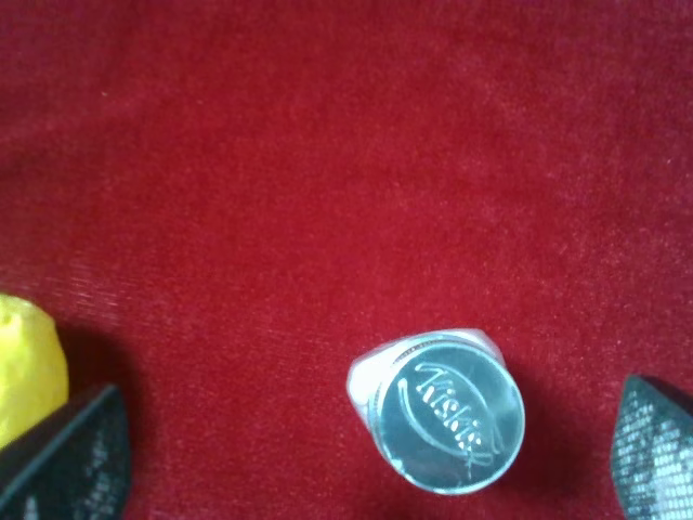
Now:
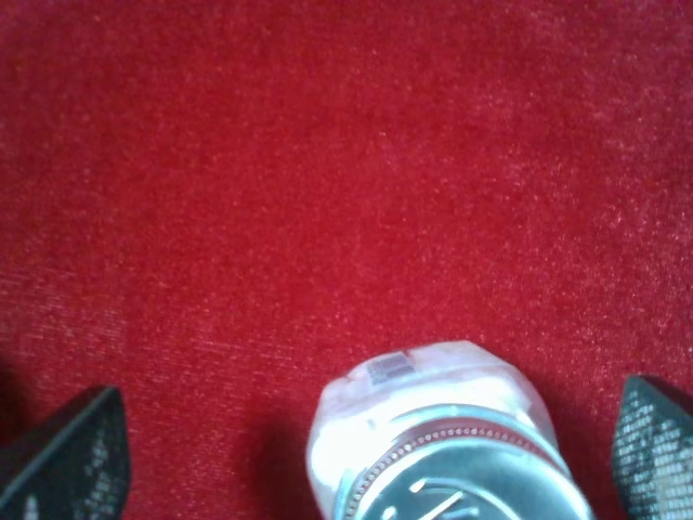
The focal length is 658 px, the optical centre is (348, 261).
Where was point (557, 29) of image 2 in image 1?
[520, 115]
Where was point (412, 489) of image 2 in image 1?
[415, 368]
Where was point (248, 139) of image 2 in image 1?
[301, 186]
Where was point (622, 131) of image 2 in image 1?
[566, 186]
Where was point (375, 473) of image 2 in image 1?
[394, 363]
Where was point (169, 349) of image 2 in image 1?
[240, 334]
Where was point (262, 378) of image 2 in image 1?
[307, 357]
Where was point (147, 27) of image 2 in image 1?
[233, 109]
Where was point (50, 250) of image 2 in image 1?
[158, 262]
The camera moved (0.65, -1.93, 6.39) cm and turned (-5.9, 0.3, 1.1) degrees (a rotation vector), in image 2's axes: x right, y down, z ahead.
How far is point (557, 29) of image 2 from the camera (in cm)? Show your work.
Same point in image 1: (520, 115)
Lens distortion: small
With the camera's turn undone = (520, 115) rotated by (5.9, -0.3, -1.1) degrees = (518, 39)
Disparity in x = 518 - 557 = -39 px
Pixels from centre = 518 - 348 = 170 px
Depth = (focal length × move right - pixels from centre × move ahead) / disparity = (658 × 0.65 - 170 × 6.39) / (-39) = (427.7 - 1086.3) / (-39) = -658.6 / (-39) = 16.9 cm
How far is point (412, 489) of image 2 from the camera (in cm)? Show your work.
Same point in image 1: (415, 368)
Lens distortion: small
With the camera's turn undone = (415, 368) rotated by (5.9, -0.3, -1.1) degrees = (412, 298)
Disparity in y = 298 - 489 = -191 px
Pixels from centre = 298 - 261 = 37 px
Depth = (focal length × move down - pixels from centre × move ahead) / disparity = (658 × (-1.93) - 37 × 6.39) / (-191) = (-1269.94 - 236.43) / (-191) = -1506.37 / (-191) = 7.9 cm
